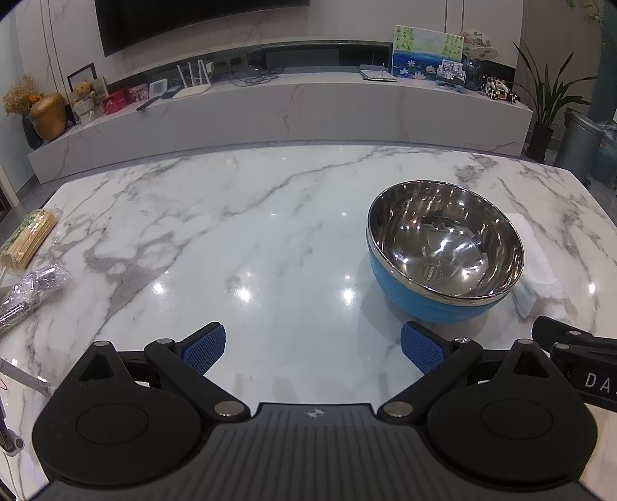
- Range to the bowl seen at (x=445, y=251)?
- ~8.9 inches
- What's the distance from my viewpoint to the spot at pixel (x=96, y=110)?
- ~51.7 inches
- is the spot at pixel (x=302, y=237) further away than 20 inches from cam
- No
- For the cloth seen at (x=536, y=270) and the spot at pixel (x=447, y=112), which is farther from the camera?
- The spot at pixel (x=447, y=112)
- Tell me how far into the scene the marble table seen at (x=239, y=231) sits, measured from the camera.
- ~12.5 inches
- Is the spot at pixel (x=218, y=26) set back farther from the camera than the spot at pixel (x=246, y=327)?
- Yes
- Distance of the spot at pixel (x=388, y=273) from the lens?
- ~7.3 inches
